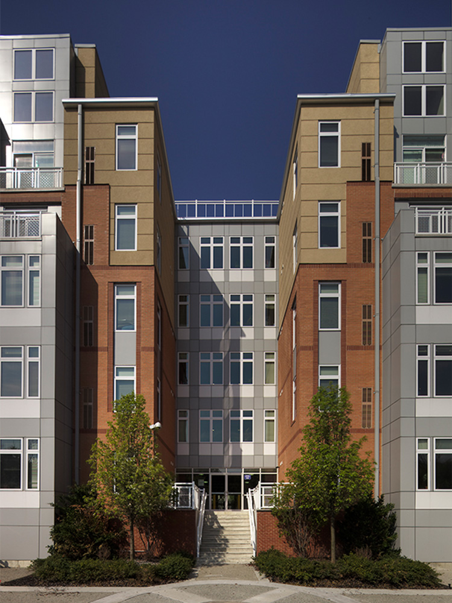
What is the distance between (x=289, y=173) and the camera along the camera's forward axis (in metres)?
29.6

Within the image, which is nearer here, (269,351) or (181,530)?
(181,530)

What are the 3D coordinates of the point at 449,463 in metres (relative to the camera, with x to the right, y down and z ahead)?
(7.31, 5.28, 20.34)

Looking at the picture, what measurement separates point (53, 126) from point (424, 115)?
16.4 meters

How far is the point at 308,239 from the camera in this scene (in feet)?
81.5

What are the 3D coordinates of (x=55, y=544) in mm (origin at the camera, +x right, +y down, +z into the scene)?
(-5547, 7875, 20234)

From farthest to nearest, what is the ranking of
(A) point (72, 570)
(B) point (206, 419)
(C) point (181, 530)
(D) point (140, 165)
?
(B) point (206, 419) > (D) point (140, 165) > (C) point (181, 530) > (A) point (72, 570)

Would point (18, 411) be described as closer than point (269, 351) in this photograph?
Yes

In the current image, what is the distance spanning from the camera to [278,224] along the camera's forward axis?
119 feet

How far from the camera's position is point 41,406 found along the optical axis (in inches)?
837

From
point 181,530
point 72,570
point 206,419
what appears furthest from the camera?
point 206,419

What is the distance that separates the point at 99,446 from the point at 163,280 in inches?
406

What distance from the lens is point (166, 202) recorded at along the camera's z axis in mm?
30859

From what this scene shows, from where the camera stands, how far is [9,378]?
21.5m

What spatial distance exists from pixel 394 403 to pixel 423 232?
6.03 m

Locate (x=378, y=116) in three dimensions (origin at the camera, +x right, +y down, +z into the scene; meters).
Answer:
(6.10, -7.40, 24.97)

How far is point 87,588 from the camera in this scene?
56.9 ft

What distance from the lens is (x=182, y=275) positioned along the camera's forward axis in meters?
35.7

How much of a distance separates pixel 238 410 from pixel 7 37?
21827 millimetres

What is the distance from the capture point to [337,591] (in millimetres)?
17062

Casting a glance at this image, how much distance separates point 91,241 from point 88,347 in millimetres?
4283

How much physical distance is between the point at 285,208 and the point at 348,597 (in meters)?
20.3

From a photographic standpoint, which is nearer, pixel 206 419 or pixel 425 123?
pixel 425 123
